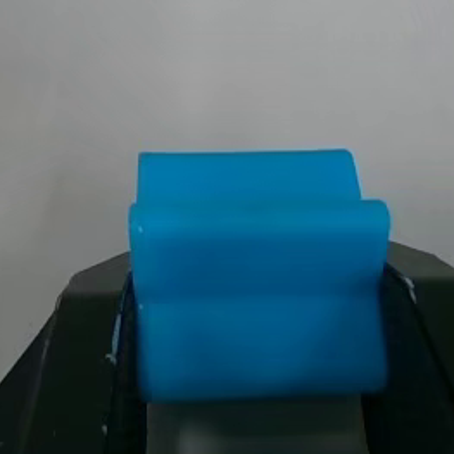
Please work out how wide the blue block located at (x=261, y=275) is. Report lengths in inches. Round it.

1 inch

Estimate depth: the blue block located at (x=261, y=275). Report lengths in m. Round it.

0.08 meters

